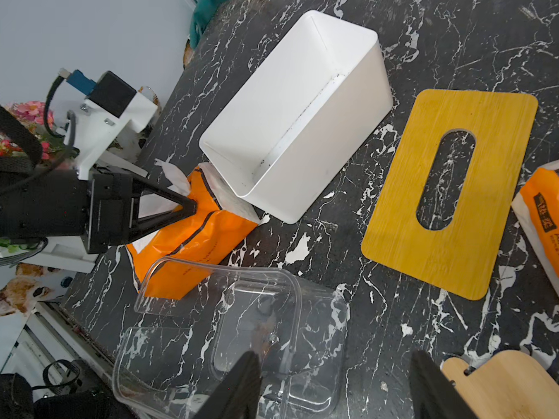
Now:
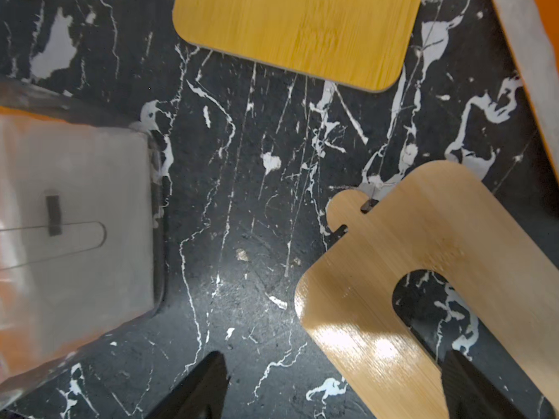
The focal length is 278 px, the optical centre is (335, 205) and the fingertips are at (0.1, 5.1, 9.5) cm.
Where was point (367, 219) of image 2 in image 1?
[468, 380]
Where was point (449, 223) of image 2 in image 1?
[526, 395]
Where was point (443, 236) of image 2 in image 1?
[522, 404]
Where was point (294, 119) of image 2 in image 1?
[421, 307]
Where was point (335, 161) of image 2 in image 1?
[446, 336]
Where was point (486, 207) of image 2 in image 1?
[552, 390]
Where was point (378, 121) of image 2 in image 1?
[474, 317]
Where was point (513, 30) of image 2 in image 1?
[553, 282]
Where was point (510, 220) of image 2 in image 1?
out of view
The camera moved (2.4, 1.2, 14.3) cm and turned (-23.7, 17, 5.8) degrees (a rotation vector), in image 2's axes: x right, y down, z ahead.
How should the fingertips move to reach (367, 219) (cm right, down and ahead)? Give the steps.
Match in image 1: (468, 380)
Lens distortion: small, but non-square pixels can throw off triangulation
Estimated depth ≈ 14.0 cm
Right of the camera = (x - centre x) * depth / focal length = (367 - 335) * 14.0 / 278 = 1.6 cm
Down from the camera = (y - centre y) * depth / focal length = (219 - 205) * 14.0 / 278 = 0.7 cm
Offset = (right, down, depth) - fingertips = (1.6, 0.7, 14.0) - (0.1, 5.1, 9.5) = (1.5, -4.4, 4.5) cm
Would closing now pinch that exact spot? no
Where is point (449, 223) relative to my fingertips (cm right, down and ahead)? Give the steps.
Match in image 1: (526, 395)
Lens distortion: small, but non-square pixels can throw off triangulation
Estimated depth ≈ 13.3 cm
Right of the camera = (x - centre x) * depth / focal length = (449 - 335) * 13.3 / 278 = 5.5 cm
Down from the camera = (y - centre y) * depth / focal length = (223 - 205) * 13.3 / 278 = 0.9 cm
Offset = (right, down, depth) - fingertips = (5.5, 0.9, 13.3) - (0.1, 5.1, 9.5) = (5.4, -4.2, 3.8) cm
Would closing now pinch that exact spot? no
